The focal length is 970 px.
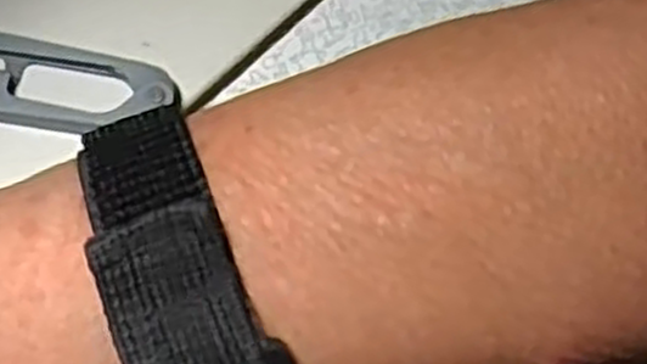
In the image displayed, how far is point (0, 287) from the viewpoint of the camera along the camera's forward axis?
0.153 meters

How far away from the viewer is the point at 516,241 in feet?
0.530

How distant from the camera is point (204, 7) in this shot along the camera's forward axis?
0.235 metres

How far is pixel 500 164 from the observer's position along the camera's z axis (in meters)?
0.161

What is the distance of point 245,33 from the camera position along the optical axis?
0.765 feet

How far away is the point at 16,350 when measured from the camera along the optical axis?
0.153 meters

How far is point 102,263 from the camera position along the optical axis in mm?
147

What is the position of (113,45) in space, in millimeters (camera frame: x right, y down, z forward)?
(-50, -33, 229)

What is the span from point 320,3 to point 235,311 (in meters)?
0.107

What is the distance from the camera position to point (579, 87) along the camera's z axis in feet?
0.534

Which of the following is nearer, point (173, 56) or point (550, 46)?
point (550, 46)

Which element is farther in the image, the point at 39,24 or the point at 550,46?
the point at 39,24

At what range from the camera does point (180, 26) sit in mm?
233

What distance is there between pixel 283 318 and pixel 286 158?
2.6 centimetres

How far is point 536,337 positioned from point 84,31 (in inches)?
5.06

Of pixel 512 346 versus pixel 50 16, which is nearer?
pixel 512 346

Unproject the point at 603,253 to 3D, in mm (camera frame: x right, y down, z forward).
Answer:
(45, 11, 164)

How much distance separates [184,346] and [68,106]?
0.087m

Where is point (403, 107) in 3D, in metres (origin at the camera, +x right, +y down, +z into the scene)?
(0.013, -0.012, 0.163)

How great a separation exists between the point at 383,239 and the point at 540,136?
0.030 m

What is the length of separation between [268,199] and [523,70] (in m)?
0.047
